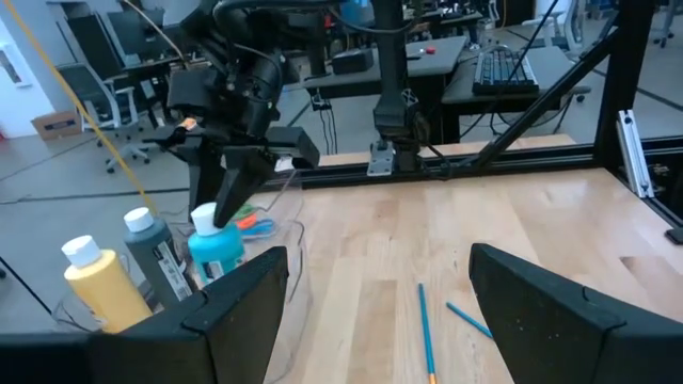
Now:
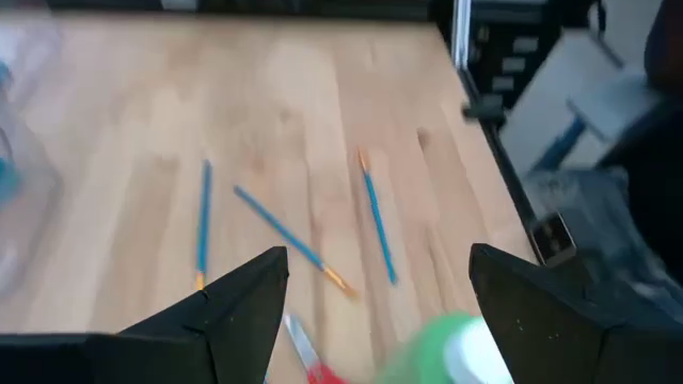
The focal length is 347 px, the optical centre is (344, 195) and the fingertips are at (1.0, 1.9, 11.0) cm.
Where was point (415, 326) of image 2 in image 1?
out of view
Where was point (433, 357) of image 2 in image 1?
out of view
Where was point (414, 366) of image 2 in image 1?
out of view
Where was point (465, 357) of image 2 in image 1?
out of view
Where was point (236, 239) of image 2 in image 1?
[456, 346]
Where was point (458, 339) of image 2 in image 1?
out of view
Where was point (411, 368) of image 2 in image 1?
out of view
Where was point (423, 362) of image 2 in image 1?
out of view
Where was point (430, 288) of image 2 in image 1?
out of view
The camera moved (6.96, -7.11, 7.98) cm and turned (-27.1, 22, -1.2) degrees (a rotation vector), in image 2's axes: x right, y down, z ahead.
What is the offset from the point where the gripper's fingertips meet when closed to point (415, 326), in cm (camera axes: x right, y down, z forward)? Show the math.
In image 1: out of view, so can't triangulate
Depth by eye ≈ 31.0 cm
Right of the camera = (x − centre x) × depth ÷ focal length = (415 − 344) × 31.0 ÷ 347 = 6.3 cm
Down from the camera = (y − centre y) × depth ÷ focal length = (326 − 195) × 31.0 ÷ 347 = 11.7 cm
From the fingertips = (right, down, depth) − fingertips = (6.3, 11.7, 31.0) − (1.0, 1.9, 11.0) = (5.3, 9.8, 20.0) cm
Between the fingers? no
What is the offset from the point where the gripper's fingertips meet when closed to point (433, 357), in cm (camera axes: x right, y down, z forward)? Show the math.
In image 1: out of view, so can't triangulate
Depth by eye ≈ 16.7 cm
Right of the camera = (x − centre x) × depth ÷ focal length = (433 − 344) × 16.7 ÷ 347 = 4.3 cm
Down from the camera = (y − centre y) × depth ÷ focal length = (357 − 195) × 16.7 ÷ 347 = 7.8 cm
From the fingertips = (right, down, depth) − fingertips = (4.3, 7.8, 16.7) − (1.0, 1.9, 11.0) = (3.3, 5.9, 5.7) cm
Between the fingers? no
